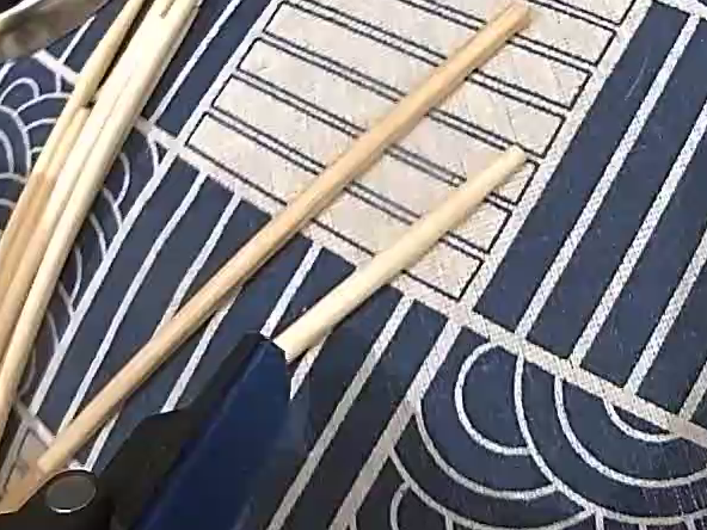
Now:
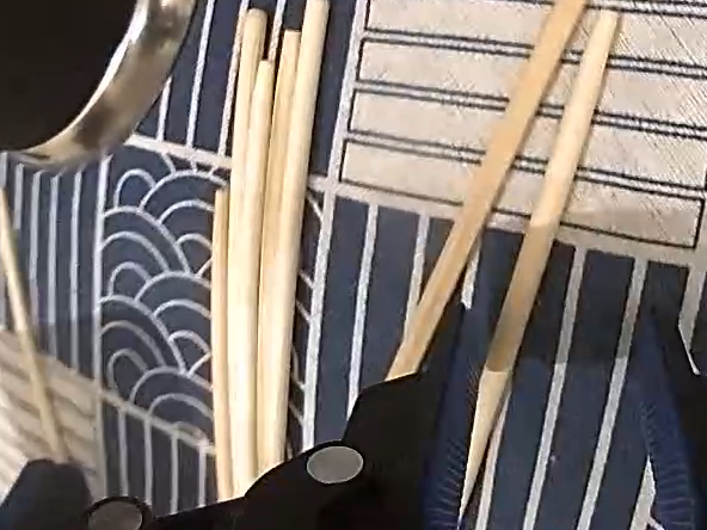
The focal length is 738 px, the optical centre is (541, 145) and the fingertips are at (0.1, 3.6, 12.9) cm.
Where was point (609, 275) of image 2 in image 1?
[375, 302]
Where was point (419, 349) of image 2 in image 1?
[191, 316]
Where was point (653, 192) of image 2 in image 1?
[442, 240]
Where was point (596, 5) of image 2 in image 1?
[465, 75]
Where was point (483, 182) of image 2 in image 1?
[312, 190]
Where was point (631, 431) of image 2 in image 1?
[337, 463]
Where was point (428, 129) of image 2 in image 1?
[276, 126]
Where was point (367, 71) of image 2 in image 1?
[249, 63]
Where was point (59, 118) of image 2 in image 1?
out of view
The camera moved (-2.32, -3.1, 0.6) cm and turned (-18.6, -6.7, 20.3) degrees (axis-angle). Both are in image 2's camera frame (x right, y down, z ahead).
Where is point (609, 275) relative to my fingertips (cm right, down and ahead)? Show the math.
Match in image 1: (375, 302)
Lens distortion: small
Corrected for the turn = (375, 302) rotated by (18.6, 6.7, -20.3) degrees = (486, 95)
Disparity in y = 95 - 275 = -180 px
Pixels from centre = 95 - 145 = -50 px
Depth = (focal length × move down - pixels from centre × move ahead) / disparity = (738 × (-3.1) - (-50) × 0.6) / (-180) = (-2287.8 - (-30)) / (-180) = -2257.8 / (-180) = 12.5 cm
Right of the camera = (x - centre x) × depth / focal length = (609 - 541) × 12.5 / 738 = 1.2 cm
Down from the camera = (y - centre y) × depth / focal length = (275 - 145) × 12.5 / 738 = 2.2 cm
From the fingertips = (right, down, depth) - fingertips = (1.2, 2.2, 12.5) - (0.1, 3.6, 12.9) = (1.1, -1.4, -0.4) cm
Would the fingertips close on that exact spot? maybe
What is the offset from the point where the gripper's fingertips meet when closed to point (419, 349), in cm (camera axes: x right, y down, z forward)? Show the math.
Match in image 1: (191, 316)
Lens distortion: too large to triangulate
Depth by eye ≈ 14.1 cm
Right of the camera ≈ -2.4 cm
Down from the camera ≈ 4.1 cm
From the fingertips = (right, down, depth) - fingertips = (-2.4, 4.1, 14.1) - (0.1, 3.6, 12.9) = (-2.5, 0.5, 1.2) cm
Would the fingertips close on that exact spot? maybe
